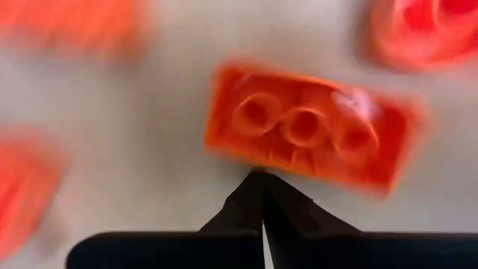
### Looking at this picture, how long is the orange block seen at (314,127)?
Roughly 7.7 centimetres.

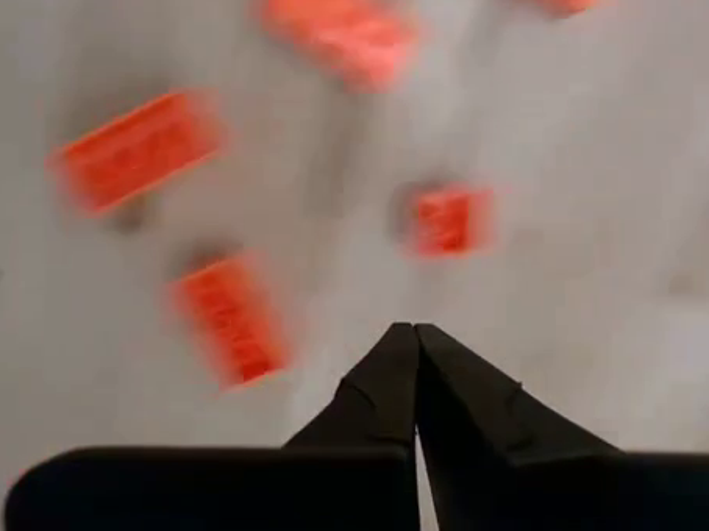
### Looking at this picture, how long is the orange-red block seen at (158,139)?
Roughly 7.1 centimetres.

